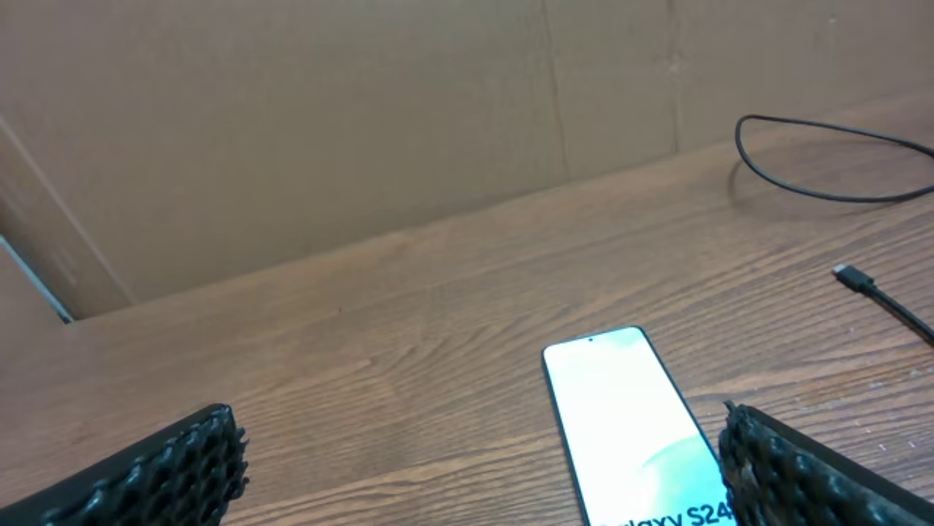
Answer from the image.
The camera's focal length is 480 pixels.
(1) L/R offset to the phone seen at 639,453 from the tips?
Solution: Right by 9.5 cm.
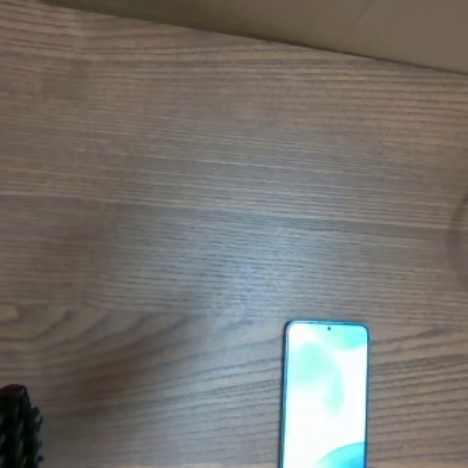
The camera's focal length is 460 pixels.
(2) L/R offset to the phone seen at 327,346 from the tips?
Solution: Right by 6.2 cm.
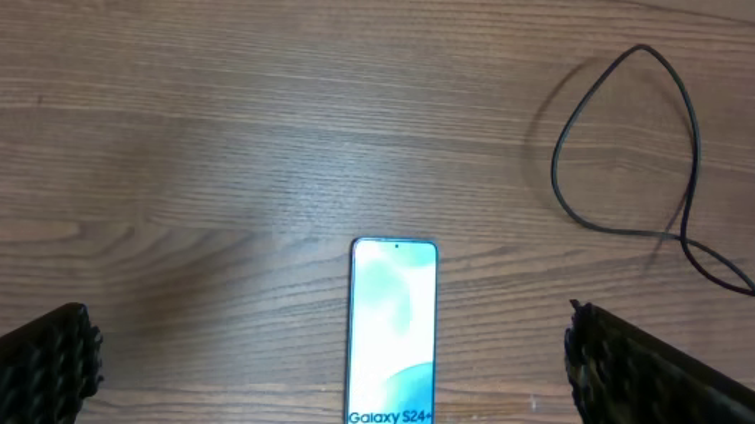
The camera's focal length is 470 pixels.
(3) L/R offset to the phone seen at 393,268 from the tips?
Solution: Right by 6.2 cm.
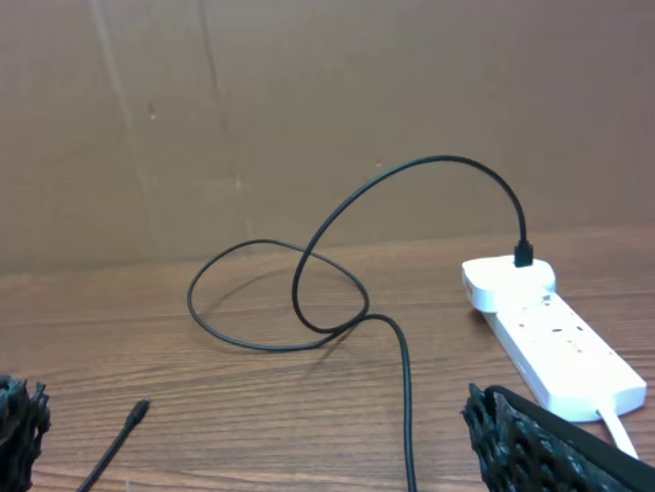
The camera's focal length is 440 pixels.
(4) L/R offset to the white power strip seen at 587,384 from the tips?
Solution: Right by 22.0 cm.
